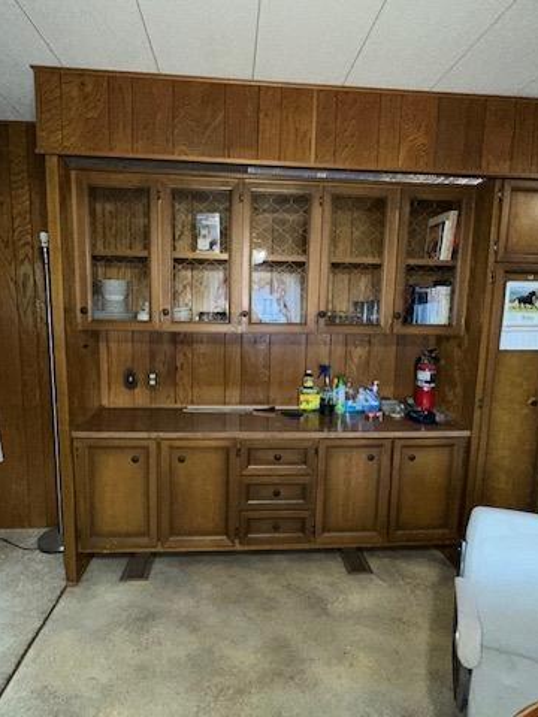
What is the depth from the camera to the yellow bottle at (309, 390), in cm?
247.3
